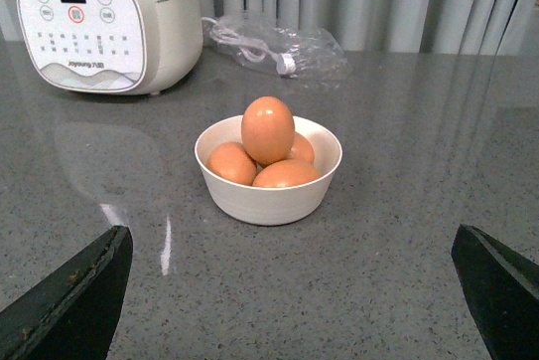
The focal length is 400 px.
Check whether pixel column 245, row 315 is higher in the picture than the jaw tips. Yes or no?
no

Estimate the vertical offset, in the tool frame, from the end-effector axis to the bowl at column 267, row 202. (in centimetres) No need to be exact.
11 down

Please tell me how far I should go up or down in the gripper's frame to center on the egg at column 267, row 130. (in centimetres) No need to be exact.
7 down

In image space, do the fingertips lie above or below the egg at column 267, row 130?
below

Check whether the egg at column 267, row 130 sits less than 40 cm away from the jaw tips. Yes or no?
yes

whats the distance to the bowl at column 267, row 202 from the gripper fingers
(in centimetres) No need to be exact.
19

